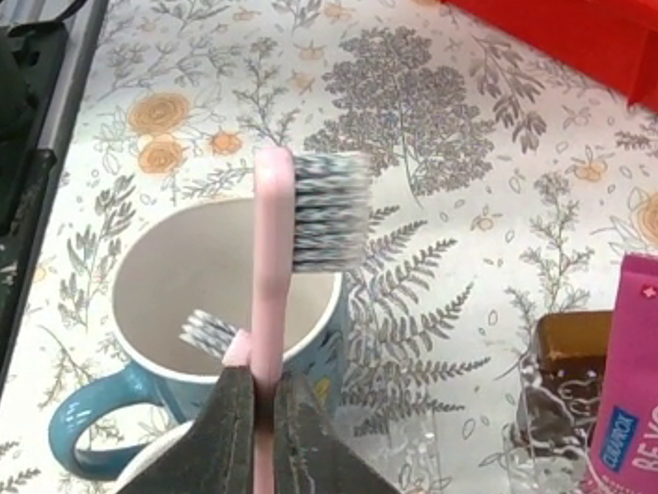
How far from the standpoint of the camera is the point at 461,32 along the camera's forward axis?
0.53 m

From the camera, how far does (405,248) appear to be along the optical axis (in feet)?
1.36

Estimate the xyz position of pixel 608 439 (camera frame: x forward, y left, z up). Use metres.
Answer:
(0.247, -0.084, -0.058)

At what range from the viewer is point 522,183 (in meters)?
0.44

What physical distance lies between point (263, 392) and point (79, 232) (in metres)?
0.34

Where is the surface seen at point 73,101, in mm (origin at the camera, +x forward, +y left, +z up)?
(524, 168, 95)

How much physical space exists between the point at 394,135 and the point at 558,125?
0.297 feet

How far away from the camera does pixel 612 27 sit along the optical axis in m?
0.44

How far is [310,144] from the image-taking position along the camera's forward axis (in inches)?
18.62

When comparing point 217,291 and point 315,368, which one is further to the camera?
point 217,291

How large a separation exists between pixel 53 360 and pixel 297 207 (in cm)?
30.6

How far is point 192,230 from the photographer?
0.30m

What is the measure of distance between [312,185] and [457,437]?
252mm

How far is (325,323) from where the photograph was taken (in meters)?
0.26

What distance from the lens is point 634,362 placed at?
219 mm

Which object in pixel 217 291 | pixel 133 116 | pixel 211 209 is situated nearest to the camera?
pixel 211 209

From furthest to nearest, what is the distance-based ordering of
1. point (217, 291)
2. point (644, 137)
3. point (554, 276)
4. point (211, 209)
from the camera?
point (644, 137), point (554, 276), point (217, 291), point (211, 209)

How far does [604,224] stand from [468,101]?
115 mm

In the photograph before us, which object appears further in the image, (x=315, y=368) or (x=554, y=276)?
(x=554, y=276)

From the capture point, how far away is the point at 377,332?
38.4 cm

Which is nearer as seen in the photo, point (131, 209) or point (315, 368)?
point (315, 368)

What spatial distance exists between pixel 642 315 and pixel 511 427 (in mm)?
151

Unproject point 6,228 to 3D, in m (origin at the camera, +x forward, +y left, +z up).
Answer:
(0.446, 0.183, 0.010)
